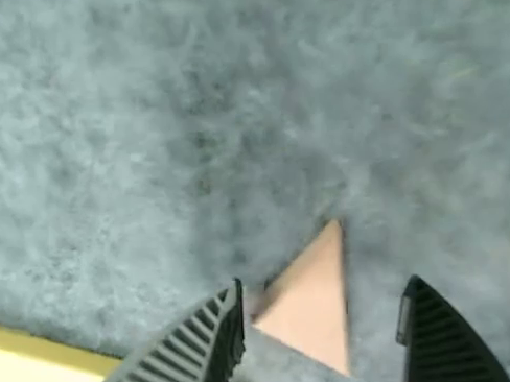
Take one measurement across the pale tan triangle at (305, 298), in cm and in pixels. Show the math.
True size ~ 2.9 cm
Edges: (253, 301), (345, 297)
Size in pixels = sqrt((345 - 253)**2 + (301 - 297)**2) = 92 px
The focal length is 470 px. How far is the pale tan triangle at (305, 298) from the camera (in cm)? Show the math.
Depth = focal length * true size / size in pixels = 470 * 2.9 / 92 = 14.8 cm
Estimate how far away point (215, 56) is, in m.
0.110
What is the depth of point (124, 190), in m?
0.130
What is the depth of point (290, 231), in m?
0.136
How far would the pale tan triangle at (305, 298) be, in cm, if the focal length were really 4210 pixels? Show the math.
Depth = focal length * true size / size in pixels = 4210 * 2.9 / 92 = 132.7 cm
